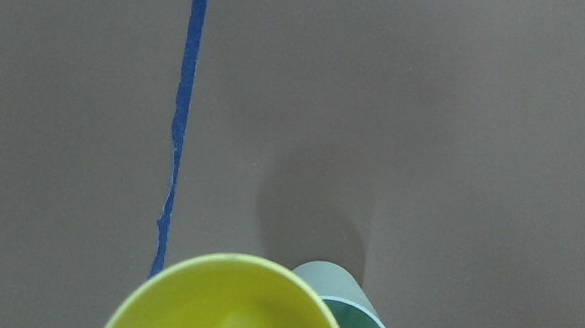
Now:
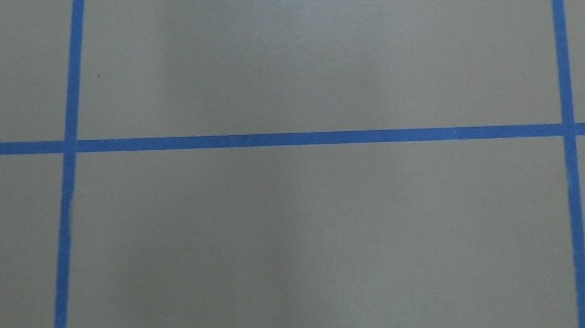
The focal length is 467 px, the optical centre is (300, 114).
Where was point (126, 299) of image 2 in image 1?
[266, 30]
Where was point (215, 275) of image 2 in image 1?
[370, 24]
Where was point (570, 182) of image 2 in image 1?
out of view
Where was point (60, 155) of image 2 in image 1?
out of view
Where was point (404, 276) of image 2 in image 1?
[579, 68]
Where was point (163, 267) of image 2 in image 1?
[313, 3]
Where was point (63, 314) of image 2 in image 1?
[193, 33]
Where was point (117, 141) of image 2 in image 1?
out of view
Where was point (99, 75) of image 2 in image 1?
out of view
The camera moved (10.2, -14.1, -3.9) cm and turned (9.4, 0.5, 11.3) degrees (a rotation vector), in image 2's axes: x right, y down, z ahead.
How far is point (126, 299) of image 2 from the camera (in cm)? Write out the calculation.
Match in image 1: (266, 30)
Lens distortion: small
Corrected for the turn = (266, 30) rotated by (-9.4, -0.5, -11.3) degrees = (254, 116)
Disparity in y = 116 − 299 = -183 px
Pixels from centre = 116 − 114 = 2 px
Depth = (focal length × move down − pixels from centre × move ahead) / disparity = (467 × (-14.1) − 2 × (-3.9)) / (-183) = (-6584.7 − (-7.8)) / (-183) = -6576.9 / (-183) = 35.9 cm
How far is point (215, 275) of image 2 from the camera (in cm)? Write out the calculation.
Match in image 1: (370, 24)
Lens distortion: small
Corrected for the turn = (370, 24) rotated by (-9.4, -0.5, -11.3) degrees = (353, 90)
Disparity in y = 90 − 275 = -185 px
Pixels from centre = 90 − 114 = -24 px
Depth = (focal length × move down − pixels from centre × move ahead) / disparity = (467 × (-14.1) − (-24) × (-3.9)) / (-185) = (-6584.7 − 93.6) / (-185) = -6678.3 / (-185) = 36.1 cm
